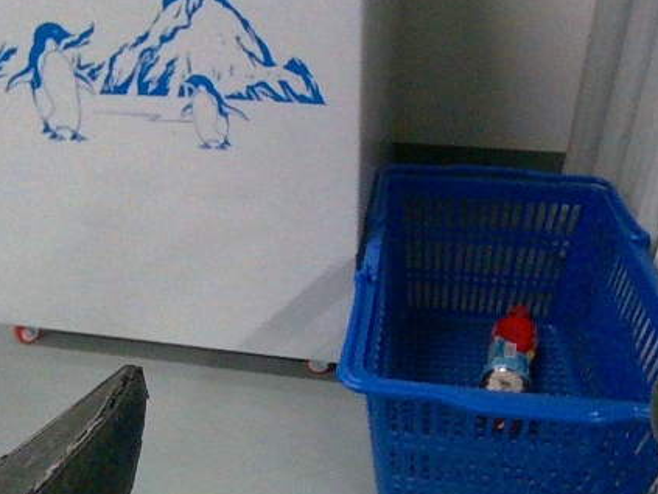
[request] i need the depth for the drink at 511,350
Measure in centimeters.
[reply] 81.5 cm or so.
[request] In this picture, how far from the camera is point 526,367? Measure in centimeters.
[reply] I'd estimate 80.5 cm.
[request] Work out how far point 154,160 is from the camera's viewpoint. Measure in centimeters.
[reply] Its depth is about 71.9 cm.
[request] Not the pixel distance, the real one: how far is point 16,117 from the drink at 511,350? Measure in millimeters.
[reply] approx 673 mm
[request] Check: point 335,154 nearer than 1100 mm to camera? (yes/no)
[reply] Yes
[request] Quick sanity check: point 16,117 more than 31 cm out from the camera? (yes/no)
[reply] Yes
